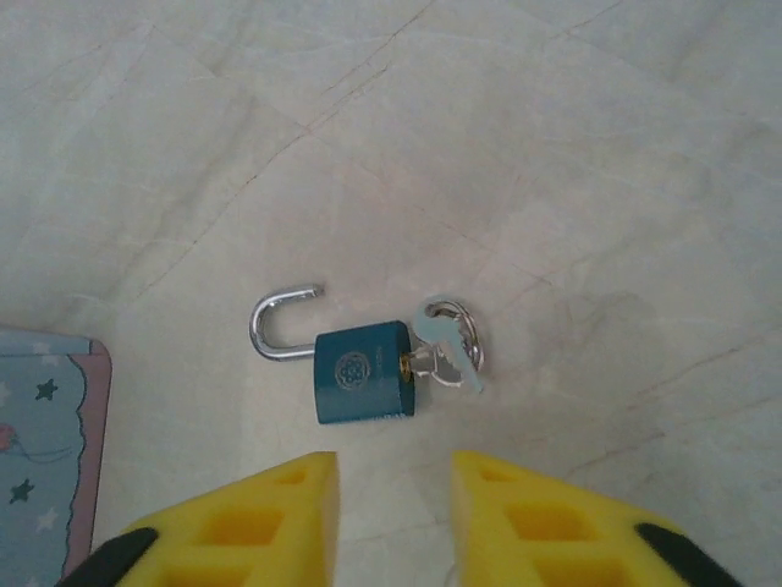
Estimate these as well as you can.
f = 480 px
Depth reading at the padlock at x=364, y=389? A rough figure will do. Don't use digits.
Answer: twelve centimetres
Tell me which way, left or right, the TCP should go for the blue cartoon tin at x=37, y=453.
Answer: left
Please state the horizontal and vertical adjustment that aligns the gripper's axis with the shackle at x=275, y=324. A rough figure will do. Don't use digits.
Answer: left by four centimetres and up by zero centimetres
